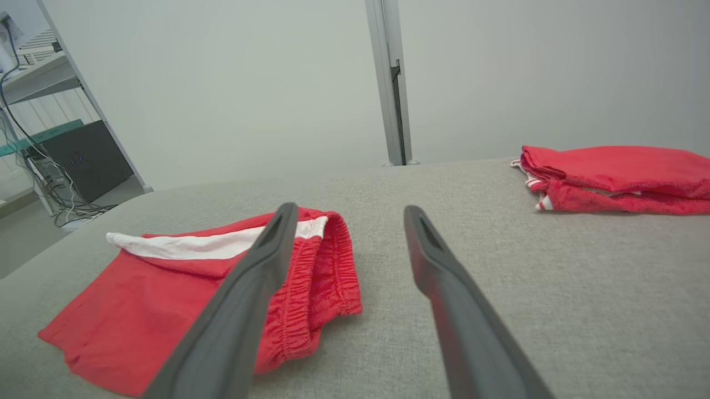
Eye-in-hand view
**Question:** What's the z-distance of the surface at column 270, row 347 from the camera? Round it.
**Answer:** about 16cm

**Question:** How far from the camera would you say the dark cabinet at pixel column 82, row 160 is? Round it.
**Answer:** about 171cm

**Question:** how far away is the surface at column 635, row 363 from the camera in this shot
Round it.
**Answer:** about 15cm

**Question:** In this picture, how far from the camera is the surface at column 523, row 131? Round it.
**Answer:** about 65cm

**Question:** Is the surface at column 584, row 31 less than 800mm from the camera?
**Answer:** yep

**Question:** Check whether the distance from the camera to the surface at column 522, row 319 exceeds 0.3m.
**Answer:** nope

